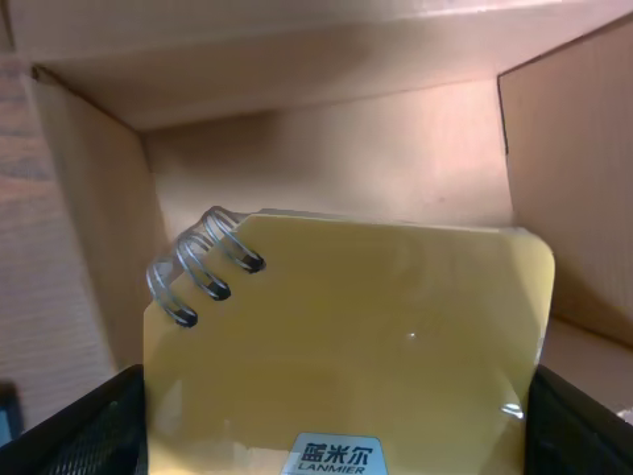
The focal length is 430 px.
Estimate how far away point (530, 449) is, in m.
0.084
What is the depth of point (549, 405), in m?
0.078
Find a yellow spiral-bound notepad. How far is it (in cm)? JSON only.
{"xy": [351, 370], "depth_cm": 8.4}
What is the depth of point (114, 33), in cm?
9.7
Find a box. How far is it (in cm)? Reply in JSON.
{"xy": [466, 112], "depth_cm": 22.8}
